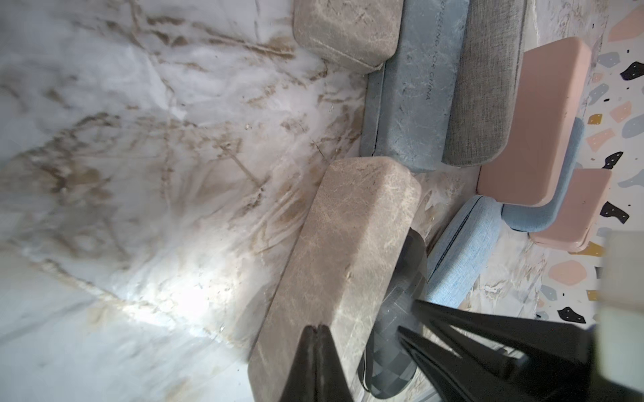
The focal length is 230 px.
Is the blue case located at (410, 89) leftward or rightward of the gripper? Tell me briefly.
In this image, the blue case located at (410, 89) sits on the gripper's right.
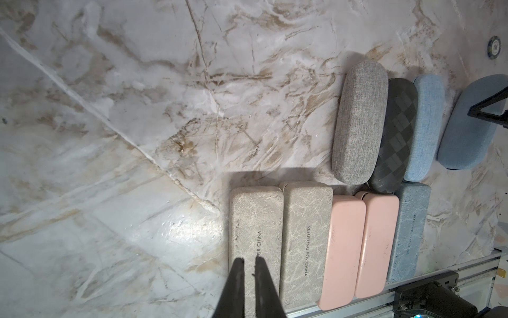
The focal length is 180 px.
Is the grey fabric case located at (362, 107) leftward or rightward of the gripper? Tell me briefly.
In this image, the grey fabric case located at (362, 107) sits on the gripper's right.
